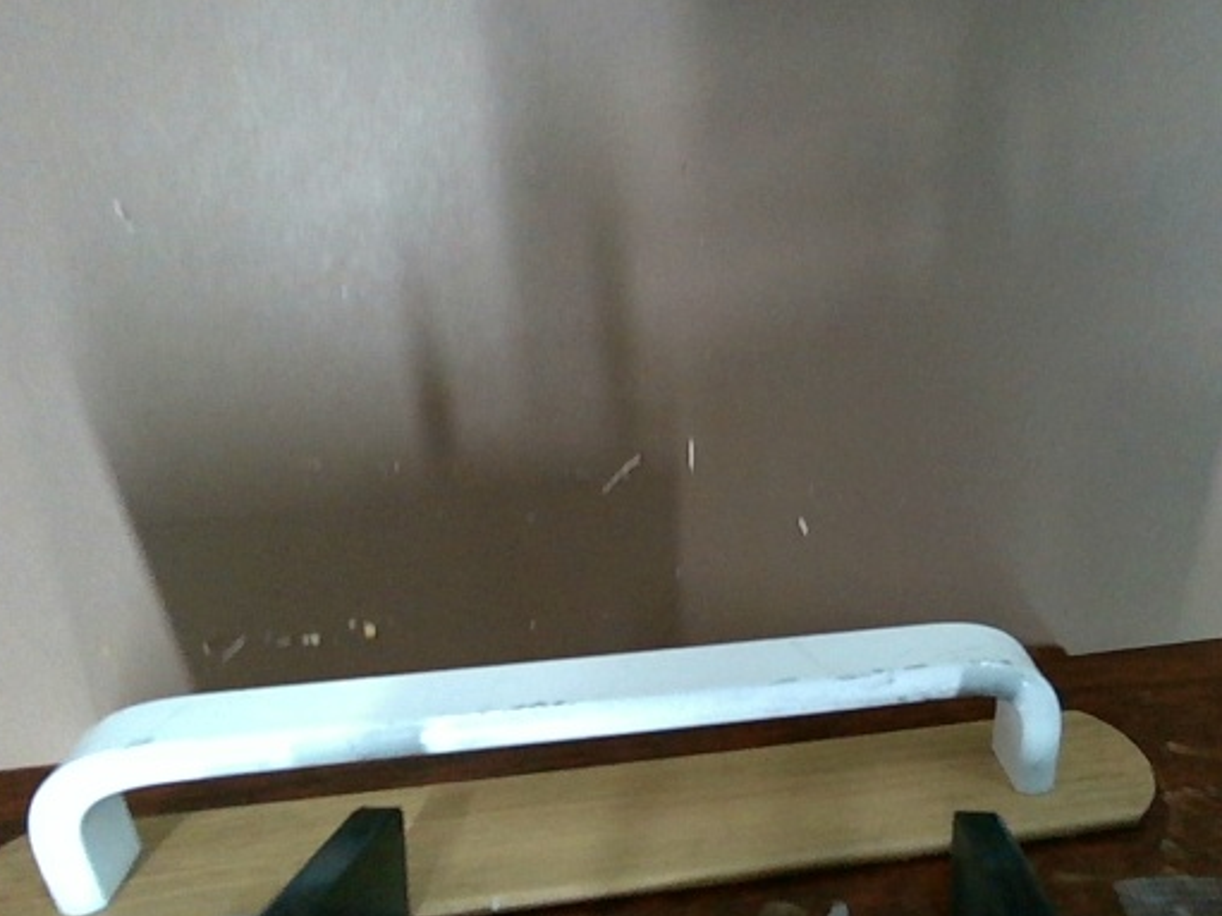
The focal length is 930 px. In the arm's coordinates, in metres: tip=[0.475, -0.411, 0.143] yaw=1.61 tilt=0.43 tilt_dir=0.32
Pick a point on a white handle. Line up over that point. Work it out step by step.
White handle: pixel (472, 709)
Spot straight below the gripper: (640, 456)
Offset right in the picture ≈ -0.034 m
Offset up in the picture ≈ 0.022 m (measured parallel to the ground, though from here the point appears below the landing spot)
Picture right, in the arm's axes = (cos(yaw), sin(yaw)) = (cos(1.61), sin(1.61)) = (-0.039, 0.999)
Picture up, in the arm's axes = (-sin(yaw), cos(yaw)) = (-0.999, -0.039)
Move = offset right × picture right + offset up × picture up = -0.034 × (-0.039, 0.999) + 0.022 × (-0.999, -0.039) = (-0.021, -0.035) m
New position = tip + move = (0.475, -0.411) + (-0.021, -0.035) = (0.454, -0.446) m
Length of the move = √((-0.021)² + (-0.035)²) = 0.041 m
Lined up already (within 0.02 m)? 0.041 ≥ 0.02, so no
